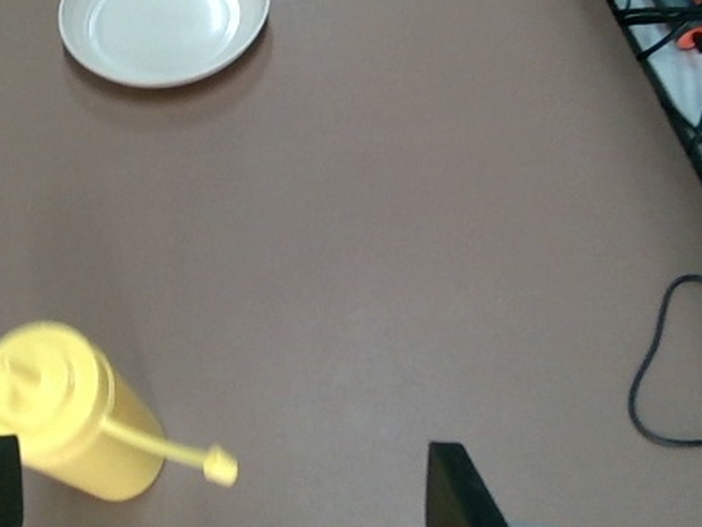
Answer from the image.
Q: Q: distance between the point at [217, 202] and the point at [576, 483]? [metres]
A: about 0.322m
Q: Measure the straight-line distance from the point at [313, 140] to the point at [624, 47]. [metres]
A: about 0.294m
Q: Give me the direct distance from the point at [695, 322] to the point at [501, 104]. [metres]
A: about 0.225m
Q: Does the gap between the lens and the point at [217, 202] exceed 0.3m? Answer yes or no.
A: yes
